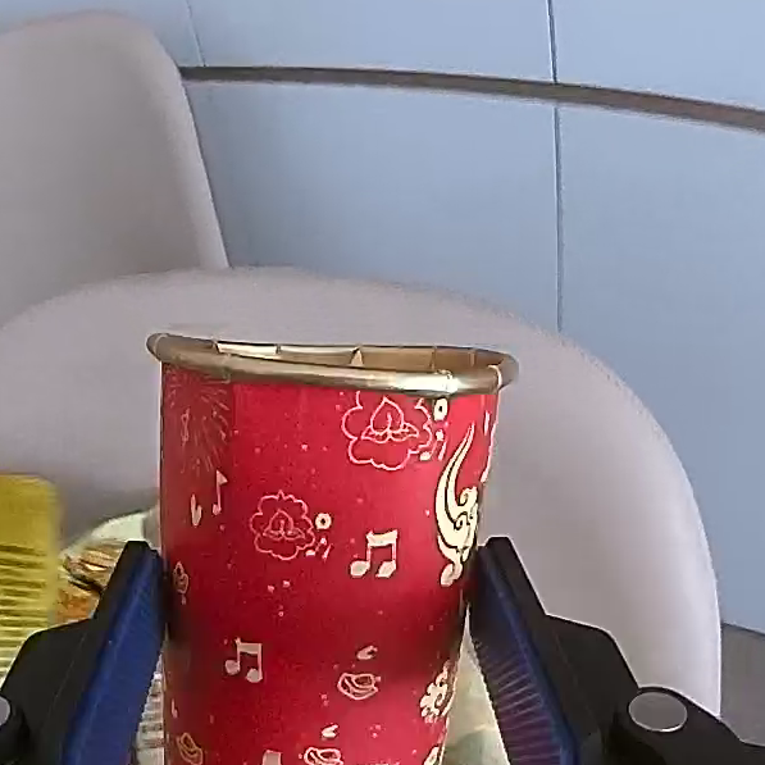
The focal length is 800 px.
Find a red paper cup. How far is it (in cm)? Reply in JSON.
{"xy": [328, 606], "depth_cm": 10.3}
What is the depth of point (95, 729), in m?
0.080
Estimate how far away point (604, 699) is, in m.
0.081
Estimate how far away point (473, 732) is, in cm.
21.9
